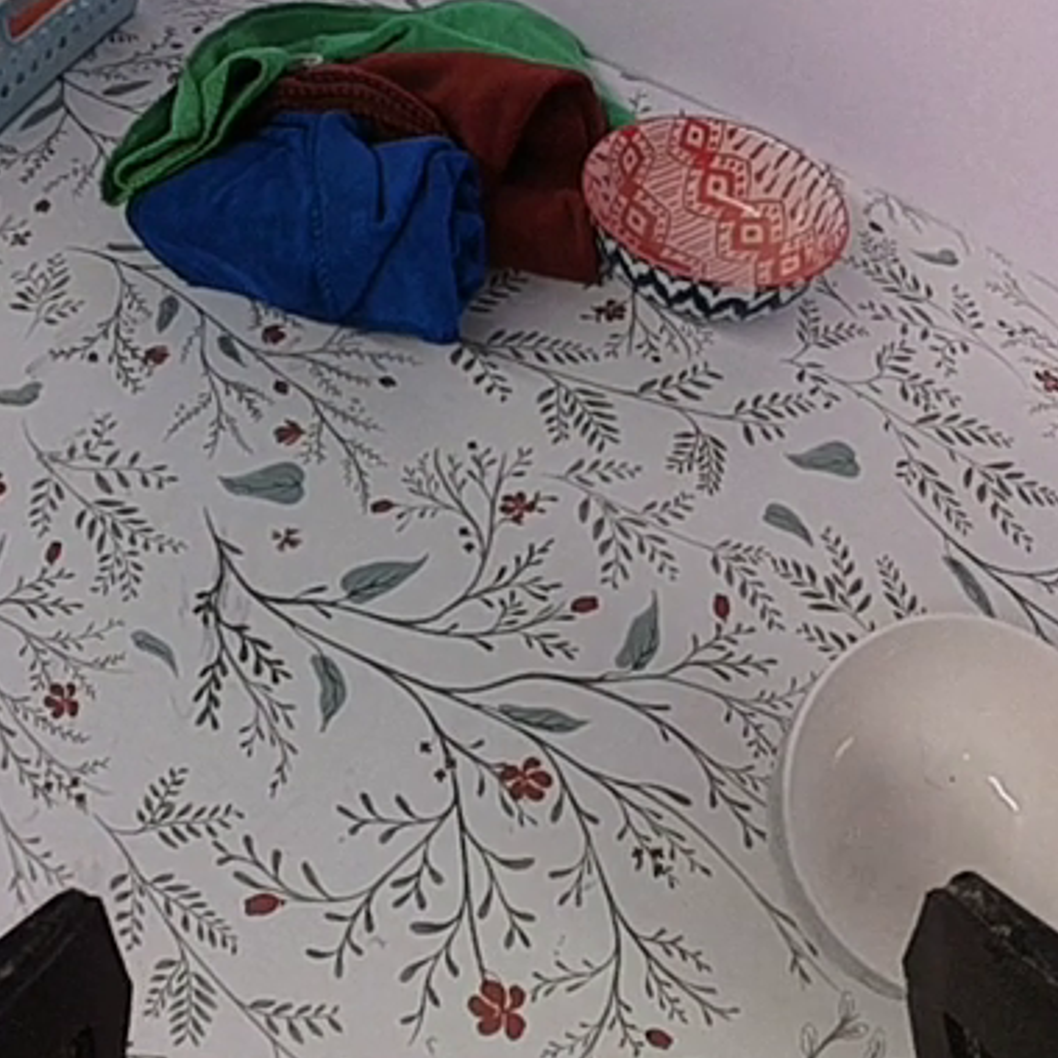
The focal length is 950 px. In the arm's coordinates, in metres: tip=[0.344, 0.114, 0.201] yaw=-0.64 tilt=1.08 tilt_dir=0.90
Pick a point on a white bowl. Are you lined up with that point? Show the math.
White bowl: pixel (950, 750)
Going straight down, the gripper lands at: (483, 1028)
Offset right in the image ≈ 0.152 m
Offset up in the image ≈ 0.075 m
Image right, in the arm's axes = (cos(yaw), sin(yaw)) = (cos(-0.64), sin(-0.64)) = (0.802, -0.597)
Image up, in the arm's axes = (-sin(yaw), cos(yaw)) = (0.597, 0.802)
Move = offset right × image right + offset up × image up = 0.152 × (0.802, -0.597) + 0.075 × (0.597, 0.802) = (0.167, -0.031) m
Target = tip + move = (0.344, 0.114) + (0.167, -0.031) = (0.511, 0.083) m
Distance to move = √(0.167² + (-0.031)²) = 0.170 m
Lined up (within 0.02 m)? 0.170 ≥ 0.02, so no
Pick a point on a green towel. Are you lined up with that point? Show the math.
Green towel: pixel (238, 59)
Going straight down, the gripper lands at: (483, 1028)
Offset right in the image ≈ -0.107 m
Offset up in the image ≈ 0.347 m
Image right, in the arm's axes = (cos(yaw), sin(yaw)) = (cos(-0.64), sin(-0.64)) = (0.802, -0.597)
Image up, in the arm's axes = (-sin(yaw), cos(yaw)) = (0.597, 0.802)
Move = offset right × image right + offset up × image up = -0.107 × (0.802, -0.597) + 0.347 × (0.597, 0.802) = (0.121, 0.342) m
Target = tip + move = (0.344, 0.114) + (0.121, 0.342) = (0.465, 0.456) m
Distance to move = √(0.121² + 0.342²) = 0.363 m
Lined up (within 0.02 m)? 0.363 ≥ 0.02, so no
